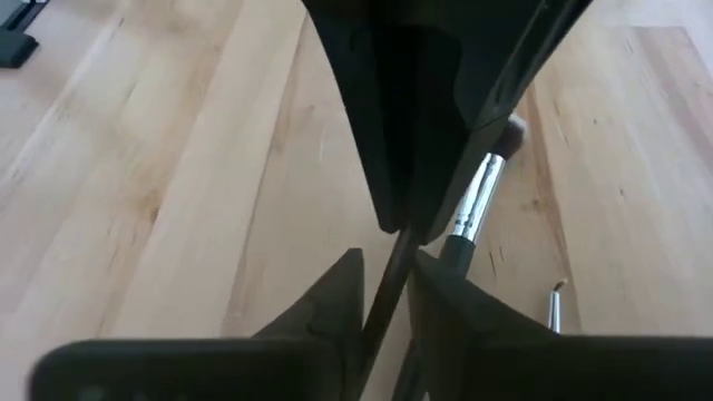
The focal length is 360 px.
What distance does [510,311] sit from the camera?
0.226ft

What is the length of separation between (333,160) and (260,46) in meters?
0.103

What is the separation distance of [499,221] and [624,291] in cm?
5.3

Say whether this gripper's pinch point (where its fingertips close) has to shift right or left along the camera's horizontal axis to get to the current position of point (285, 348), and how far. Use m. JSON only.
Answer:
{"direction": "left", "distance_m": 0.017}

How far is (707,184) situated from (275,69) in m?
0.225

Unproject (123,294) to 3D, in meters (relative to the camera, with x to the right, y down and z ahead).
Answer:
(-0.098, 0.039, 0.153)

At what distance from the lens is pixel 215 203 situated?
0.565 ft

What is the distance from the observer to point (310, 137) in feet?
0.617

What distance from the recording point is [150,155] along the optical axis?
0.189 meters

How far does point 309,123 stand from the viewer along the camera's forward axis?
193mm

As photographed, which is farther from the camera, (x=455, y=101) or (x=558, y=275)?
(x=558, y=275)

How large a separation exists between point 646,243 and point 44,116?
0.315 metres

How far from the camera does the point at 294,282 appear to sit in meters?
0.151

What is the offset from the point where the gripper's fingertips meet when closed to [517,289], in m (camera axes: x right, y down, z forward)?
(0.055, 0.016, 0.035)

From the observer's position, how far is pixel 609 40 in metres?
0.210

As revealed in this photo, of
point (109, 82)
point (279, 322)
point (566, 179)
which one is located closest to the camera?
point (279, 322)

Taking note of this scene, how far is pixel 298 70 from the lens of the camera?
0.699ft

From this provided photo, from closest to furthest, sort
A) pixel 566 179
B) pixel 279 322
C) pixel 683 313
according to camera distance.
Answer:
pixel 279 322 → pixel 683 313 → pixel 566 179

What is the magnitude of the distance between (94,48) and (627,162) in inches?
12.56

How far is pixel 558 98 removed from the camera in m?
0.191

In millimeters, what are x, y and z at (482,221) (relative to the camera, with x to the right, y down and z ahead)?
(56, 8, 157)

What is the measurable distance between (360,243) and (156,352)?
0.412ft

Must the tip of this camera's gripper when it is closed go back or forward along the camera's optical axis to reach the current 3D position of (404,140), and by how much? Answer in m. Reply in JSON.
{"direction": "back", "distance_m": 0.027}

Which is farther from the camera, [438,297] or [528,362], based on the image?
[438,297]

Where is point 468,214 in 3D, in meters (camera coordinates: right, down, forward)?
(0.049, 0.005, 0.153)

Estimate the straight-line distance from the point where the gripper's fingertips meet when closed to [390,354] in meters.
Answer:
0.046

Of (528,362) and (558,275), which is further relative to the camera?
(558,275)
